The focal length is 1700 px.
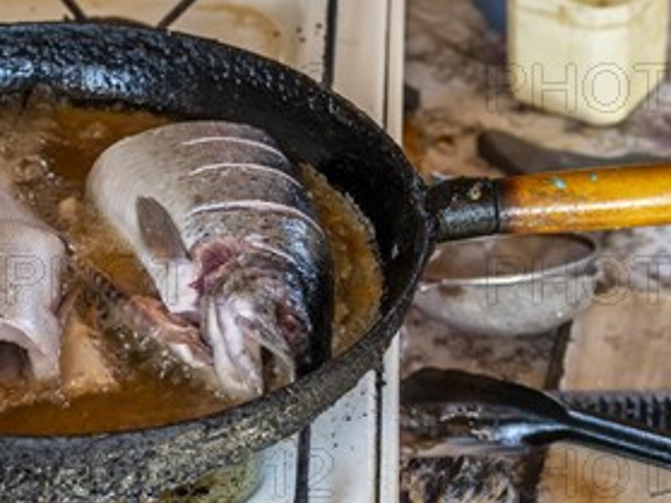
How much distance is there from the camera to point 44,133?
1.30 m

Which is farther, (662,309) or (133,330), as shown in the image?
(662,309)

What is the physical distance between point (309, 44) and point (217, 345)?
0.49 metres

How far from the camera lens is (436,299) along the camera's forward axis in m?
1.44

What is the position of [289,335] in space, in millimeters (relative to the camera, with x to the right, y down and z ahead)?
(-29, 53, 1077)

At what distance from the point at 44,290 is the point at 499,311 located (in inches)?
17.7

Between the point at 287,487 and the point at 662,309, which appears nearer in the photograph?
the point at 287,487

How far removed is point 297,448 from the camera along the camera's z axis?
1.17 m

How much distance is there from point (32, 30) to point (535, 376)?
0.51 meters

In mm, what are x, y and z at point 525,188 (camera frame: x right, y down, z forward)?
(128, -42, 1161)

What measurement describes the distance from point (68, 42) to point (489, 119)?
0.53 meters

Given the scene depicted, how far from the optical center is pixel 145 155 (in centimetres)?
120

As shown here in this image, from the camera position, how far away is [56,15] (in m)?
1.57

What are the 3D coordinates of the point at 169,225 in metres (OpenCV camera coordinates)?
(-0.11, -0.02, 1.13)

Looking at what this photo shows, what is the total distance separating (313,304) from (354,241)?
126 millimetres

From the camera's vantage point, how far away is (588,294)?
143 centimetres

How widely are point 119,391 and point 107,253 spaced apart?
0.40 ft

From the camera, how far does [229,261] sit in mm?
1104

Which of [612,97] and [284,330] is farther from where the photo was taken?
[612,97]

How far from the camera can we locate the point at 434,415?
132cm

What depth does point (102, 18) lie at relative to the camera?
1537mm

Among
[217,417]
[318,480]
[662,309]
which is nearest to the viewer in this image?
[217,417]

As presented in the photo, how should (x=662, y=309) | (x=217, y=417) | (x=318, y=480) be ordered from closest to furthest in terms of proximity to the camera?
(x=217, y=417), (x=318, y=480), (x=662, y=309)
